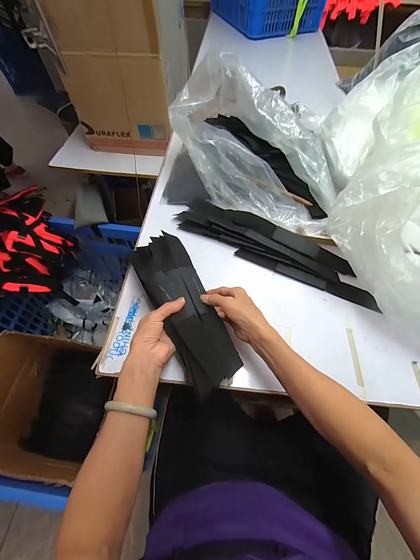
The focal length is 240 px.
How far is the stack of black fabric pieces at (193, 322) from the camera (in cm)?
42.4
